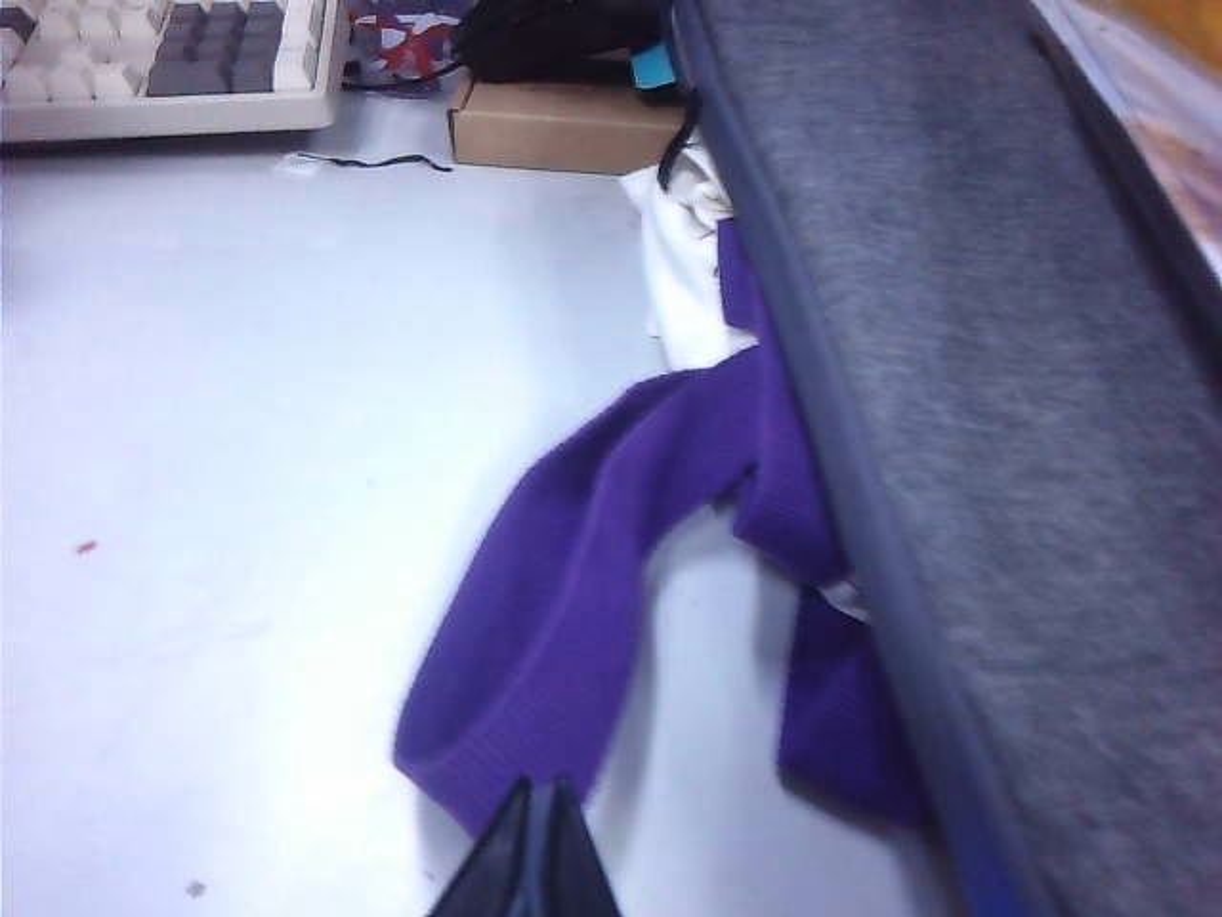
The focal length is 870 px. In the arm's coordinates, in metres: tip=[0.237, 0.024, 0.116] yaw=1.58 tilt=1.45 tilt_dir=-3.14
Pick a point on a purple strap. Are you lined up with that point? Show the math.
Purple strap: pixel (575, 554)
Going straight down, the gripper lands: below the image
Gap right in the image ≈ -0.002 m
Gap up in the image ≈ 0.105 m
Image right, in the arm's axes = (cos(yaw), sin(yaw)) = (cos(1.58), sin(1.58)) = (-0.009, 1.000)
Image up, in the arm's axes = (-sin(yaw), cos(yaw)) = (-1.000, -0.009)
Move = gap right × image right + gap up × image up = -0.002 × (-0.009, 1.000) + 0.105 × (-1.000, -0.009) = (-0.105, -0.003) m
New position = tip + move = (0.237, 0.024) + (-0.105, -0.003) = (0.132, 0.021) m
Length of the move = √((-0.105)² + (-0.003)²) = 0.105 m
Lined up (within 0.02 m)? 0.105 ≥ 0.02, so no
